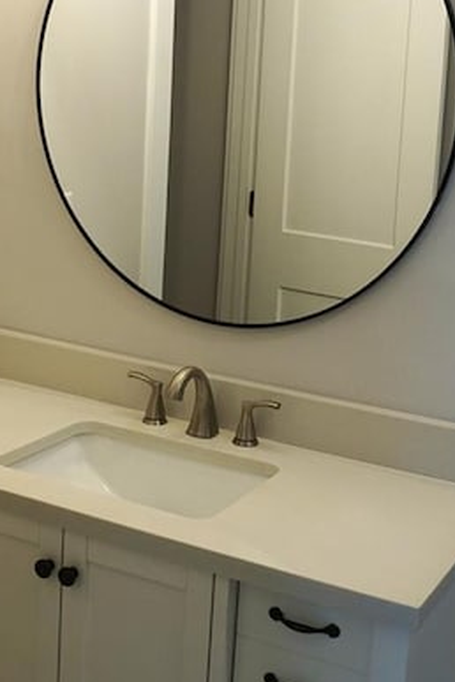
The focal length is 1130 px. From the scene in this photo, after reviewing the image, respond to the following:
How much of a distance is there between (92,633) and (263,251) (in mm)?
713

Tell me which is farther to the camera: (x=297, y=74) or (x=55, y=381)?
(x=55, y=381)

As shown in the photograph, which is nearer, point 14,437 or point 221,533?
point 221,533

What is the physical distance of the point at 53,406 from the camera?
7.45ft

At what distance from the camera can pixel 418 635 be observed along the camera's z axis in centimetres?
164

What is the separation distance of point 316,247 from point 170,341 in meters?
0.38

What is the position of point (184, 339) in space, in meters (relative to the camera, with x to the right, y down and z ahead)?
(-0.08, -0.01, 2.20)

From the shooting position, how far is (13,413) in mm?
2219

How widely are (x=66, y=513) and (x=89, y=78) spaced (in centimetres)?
88

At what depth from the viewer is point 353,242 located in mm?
1972

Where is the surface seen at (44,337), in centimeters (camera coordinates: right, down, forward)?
(-38, -1, 237)

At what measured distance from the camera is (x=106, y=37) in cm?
216

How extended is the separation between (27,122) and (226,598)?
42.9 inches

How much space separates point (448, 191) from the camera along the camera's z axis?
1.89 m

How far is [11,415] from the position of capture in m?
2.21

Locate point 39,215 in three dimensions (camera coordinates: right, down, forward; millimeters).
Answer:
(-385, -258, 2326)

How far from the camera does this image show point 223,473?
6.73ft

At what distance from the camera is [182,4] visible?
6.71 ft

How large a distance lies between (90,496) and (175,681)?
1.02 feet

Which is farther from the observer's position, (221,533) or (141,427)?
(141,427)

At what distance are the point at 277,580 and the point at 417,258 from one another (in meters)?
0.62
